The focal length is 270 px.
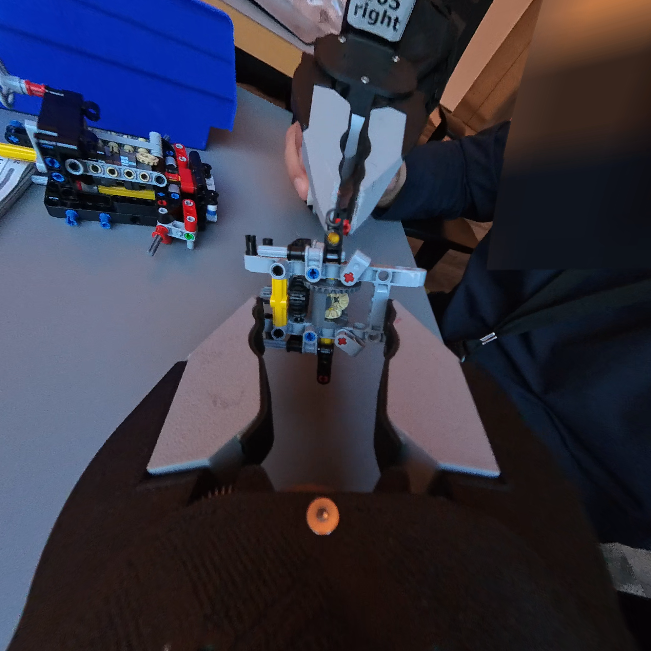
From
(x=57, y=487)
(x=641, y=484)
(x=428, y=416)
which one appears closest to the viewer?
(x=428, y=416)

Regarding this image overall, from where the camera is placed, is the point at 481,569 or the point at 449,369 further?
the point at 449,369

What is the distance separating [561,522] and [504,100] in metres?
6.33

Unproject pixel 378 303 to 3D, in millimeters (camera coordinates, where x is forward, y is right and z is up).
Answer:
(134, 26, 11)

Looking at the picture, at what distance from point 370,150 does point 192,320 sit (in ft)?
0.49

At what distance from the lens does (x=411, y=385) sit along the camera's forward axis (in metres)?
0.08

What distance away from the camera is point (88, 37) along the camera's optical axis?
17.3 centimetres

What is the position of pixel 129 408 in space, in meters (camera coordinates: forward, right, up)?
(0.132, -0.095, -0.040)

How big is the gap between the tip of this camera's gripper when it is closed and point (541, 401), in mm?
242

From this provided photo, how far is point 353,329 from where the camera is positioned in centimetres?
13.9

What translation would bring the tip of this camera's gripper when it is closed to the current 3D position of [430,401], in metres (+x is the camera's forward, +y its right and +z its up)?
(-0.075, 0.030, -0.036)

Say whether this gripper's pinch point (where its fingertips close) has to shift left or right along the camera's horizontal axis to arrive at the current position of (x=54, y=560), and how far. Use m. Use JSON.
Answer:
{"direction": "left", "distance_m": 0.047}

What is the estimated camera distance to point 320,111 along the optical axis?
16.7cm

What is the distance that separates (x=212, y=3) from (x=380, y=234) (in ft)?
1.06

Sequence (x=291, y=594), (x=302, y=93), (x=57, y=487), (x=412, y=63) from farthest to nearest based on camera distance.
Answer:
(x=412, y=63) > (x=302, y=93) > (x=57, y=487) > (x=291, y=594)

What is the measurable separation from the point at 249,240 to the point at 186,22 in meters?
0.18

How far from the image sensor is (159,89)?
0.21 meters

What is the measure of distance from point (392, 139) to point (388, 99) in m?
0.04

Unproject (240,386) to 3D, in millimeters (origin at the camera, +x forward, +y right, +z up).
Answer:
(82, -25, -18)

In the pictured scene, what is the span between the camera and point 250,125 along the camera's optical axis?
0.33 metres

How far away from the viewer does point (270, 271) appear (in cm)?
12.2

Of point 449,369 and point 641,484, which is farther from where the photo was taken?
point 641,484

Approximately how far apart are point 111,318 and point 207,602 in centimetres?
15.4

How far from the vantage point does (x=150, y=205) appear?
7.03 inches

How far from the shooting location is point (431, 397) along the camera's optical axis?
78 mm

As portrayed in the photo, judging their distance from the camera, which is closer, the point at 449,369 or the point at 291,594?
the point at 291,594

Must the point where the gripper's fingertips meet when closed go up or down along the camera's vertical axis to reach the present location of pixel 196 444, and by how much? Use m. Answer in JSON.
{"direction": "down", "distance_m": 0.044}
